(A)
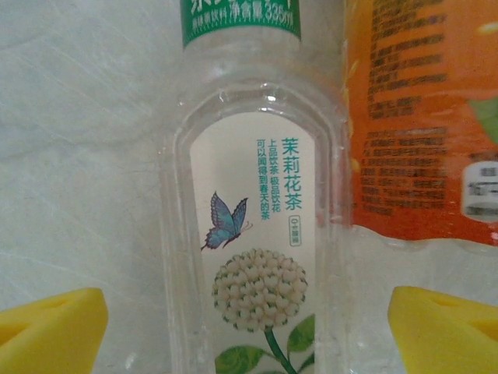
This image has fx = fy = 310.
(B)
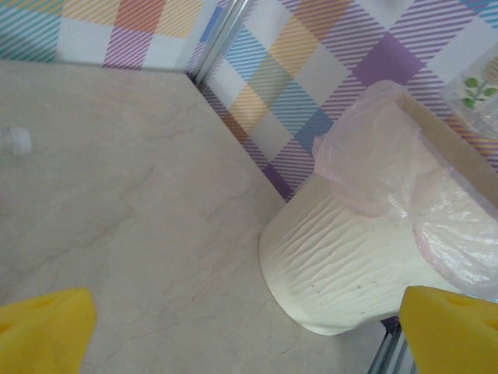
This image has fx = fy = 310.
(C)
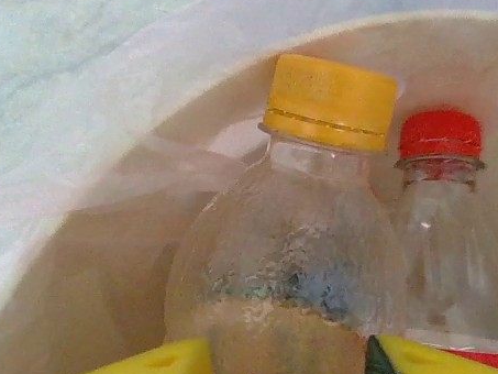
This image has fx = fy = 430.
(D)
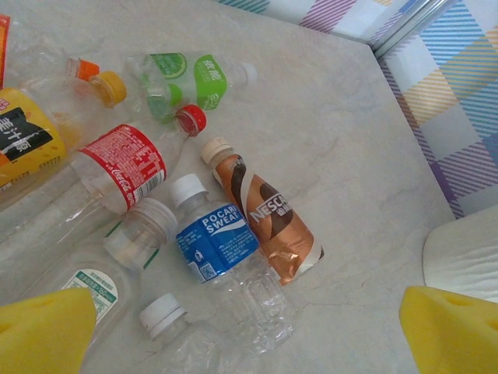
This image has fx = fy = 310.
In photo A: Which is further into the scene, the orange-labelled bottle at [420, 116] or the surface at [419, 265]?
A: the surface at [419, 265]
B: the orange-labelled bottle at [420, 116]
A
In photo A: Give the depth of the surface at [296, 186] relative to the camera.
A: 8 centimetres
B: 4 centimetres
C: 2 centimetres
A
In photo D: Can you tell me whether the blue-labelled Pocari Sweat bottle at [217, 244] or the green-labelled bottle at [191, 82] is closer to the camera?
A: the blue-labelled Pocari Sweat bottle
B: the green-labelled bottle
A
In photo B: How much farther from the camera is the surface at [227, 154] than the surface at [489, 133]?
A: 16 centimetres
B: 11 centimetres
A
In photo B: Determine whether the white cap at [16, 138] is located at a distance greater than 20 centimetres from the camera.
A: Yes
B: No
A
